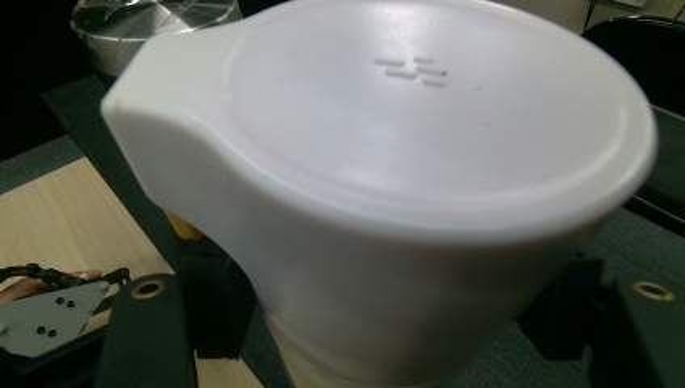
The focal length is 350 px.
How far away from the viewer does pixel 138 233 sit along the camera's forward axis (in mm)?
442

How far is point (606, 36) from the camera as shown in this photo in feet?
2.407

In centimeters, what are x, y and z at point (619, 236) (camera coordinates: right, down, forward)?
(15.5, 2.4, 19.4)

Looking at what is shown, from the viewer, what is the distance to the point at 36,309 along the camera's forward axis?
9.84 inches

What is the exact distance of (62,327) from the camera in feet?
0.841

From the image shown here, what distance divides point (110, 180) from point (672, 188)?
40.98 inches

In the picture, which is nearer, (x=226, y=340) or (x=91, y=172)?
(x=226, y=340)

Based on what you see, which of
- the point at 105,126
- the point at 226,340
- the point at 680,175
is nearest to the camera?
the point at 226,340

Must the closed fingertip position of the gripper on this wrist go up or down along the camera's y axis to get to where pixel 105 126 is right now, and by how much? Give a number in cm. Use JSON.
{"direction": "up", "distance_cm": 5.5}

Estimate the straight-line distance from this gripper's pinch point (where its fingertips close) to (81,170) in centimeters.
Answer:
56.6

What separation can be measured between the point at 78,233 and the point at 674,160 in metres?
1.199

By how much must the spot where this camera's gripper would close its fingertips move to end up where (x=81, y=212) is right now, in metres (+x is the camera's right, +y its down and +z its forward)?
(-0.355, 0.019, 0.351)

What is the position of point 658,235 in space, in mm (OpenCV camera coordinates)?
(176, 23, 194)

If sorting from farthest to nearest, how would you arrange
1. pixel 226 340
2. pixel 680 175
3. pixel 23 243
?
pixel 680 175 > pixel 23 243 > pixel 226 340

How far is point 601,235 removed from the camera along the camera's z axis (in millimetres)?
194

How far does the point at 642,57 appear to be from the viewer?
69.8cm

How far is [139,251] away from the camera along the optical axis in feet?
1.390

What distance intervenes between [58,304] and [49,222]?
0.258m

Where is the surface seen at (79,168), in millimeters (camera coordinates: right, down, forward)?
(-390, -37, 519)

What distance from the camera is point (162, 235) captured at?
0.193 metres

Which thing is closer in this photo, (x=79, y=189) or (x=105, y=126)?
(x=105, y=126)

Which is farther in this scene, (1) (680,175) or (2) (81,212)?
(1) (680,175)

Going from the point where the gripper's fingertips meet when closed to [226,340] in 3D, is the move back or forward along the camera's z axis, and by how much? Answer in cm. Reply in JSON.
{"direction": "back", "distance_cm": 3.9}

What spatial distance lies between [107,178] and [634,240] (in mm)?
313

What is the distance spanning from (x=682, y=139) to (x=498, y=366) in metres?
1.098

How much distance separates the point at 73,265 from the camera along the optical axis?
40.9cm
